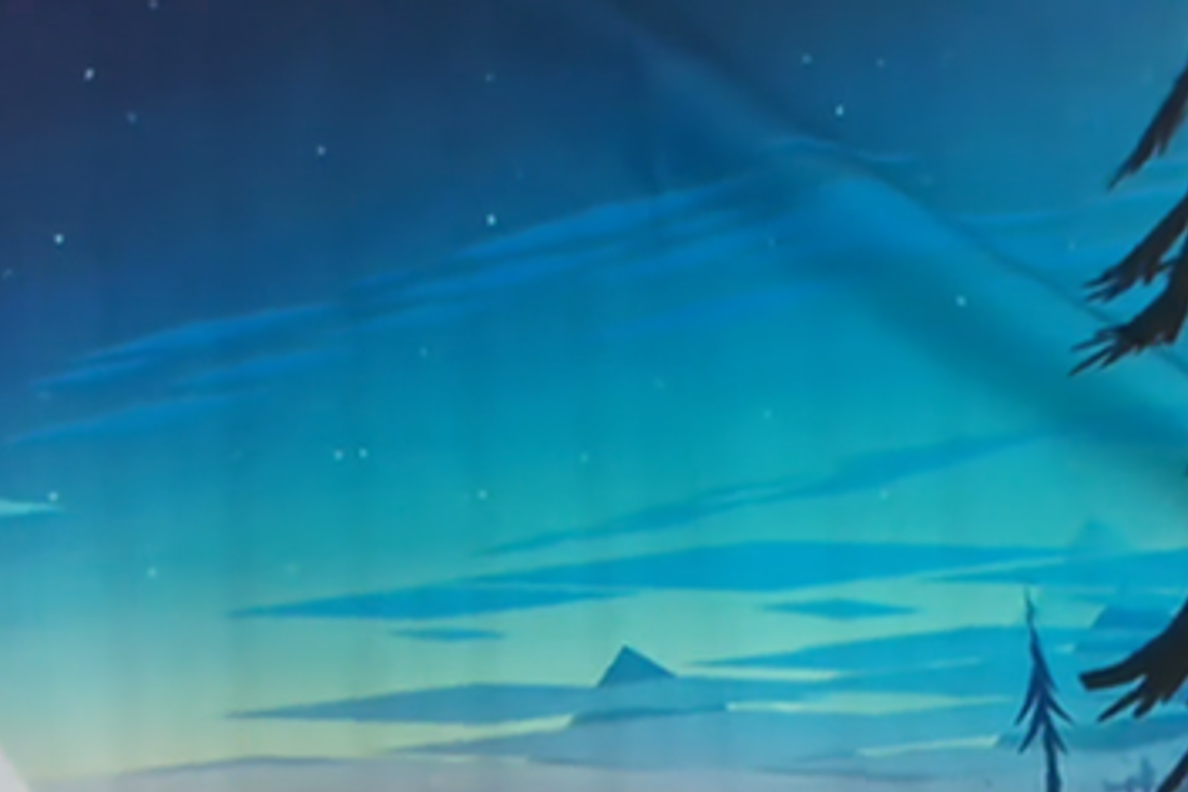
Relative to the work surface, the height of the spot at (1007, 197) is 0.0 in.
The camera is 19.8 in above the work surface.
